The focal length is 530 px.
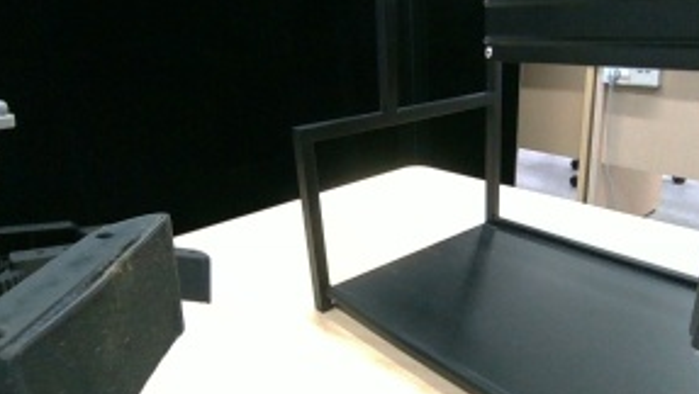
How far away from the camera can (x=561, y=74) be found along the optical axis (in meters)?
1.695

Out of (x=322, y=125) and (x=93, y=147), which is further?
(x=93, y=147)

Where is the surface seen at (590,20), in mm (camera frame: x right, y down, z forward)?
(169, -124, 358)

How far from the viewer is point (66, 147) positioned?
1221 mm

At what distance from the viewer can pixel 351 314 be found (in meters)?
0.382

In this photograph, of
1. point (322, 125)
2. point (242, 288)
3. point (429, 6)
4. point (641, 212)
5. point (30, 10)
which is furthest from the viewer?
point (641, 212)

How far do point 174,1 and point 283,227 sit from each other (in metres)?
0.942

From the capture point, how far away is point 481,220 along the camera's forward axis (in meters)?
0.551

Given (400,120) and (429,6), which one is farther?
(429,6)

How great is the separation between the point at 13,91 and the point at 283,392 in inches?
43.32

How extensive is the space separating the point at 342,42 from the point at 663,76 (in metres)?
0.955

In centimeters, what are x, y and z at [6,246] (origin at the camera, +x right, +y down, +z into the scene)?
(-13.7, 2.0, 22.0)

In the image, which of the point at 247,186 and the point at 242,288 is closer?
the point at 242,288

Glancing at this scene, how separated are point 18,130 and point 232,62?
0.517m

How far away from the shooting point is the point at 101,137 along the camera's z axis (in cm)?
126.1

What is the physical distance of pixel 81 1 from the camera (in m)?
1.166

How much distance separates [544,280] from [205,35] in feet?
3.894

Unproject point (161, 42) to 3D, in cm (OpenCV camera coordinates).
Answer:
(-44.5, -37.0, 129.2)

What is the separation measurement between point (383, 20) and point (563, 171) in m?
2.631

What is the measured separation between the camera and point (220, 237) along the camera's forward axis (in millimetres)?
555

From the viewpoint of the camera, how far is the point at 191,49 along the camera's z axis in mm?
1341

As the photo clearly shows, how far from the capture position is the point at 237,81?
4.724 feet

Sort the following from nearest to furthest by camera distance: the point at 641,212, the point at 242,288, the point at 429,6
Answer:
the point at 242,288 → the point at 429,6 → the point at 641,212
